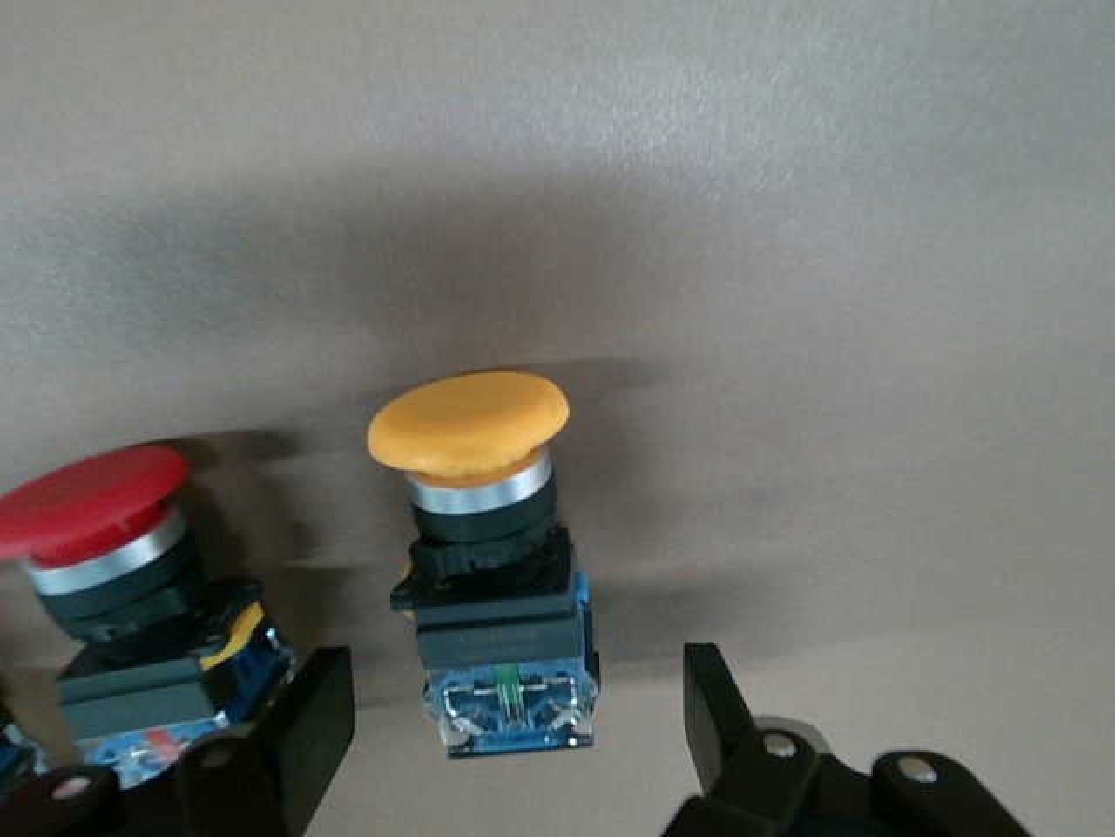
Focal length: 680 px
If the red-capped button at (x=91, y=506) and the yellow cap at (x=466, y=426) were packed in a box in reverse order from how the photo shows them, which side would the yellow cap at (x=466, y=426) be on, right or left?
[a] left [b] right
a
Gust hitting the red-capped button at (x=91, y=506) on its centre-facing side: would it move left or right in the photo?
[a] left [b] right
a
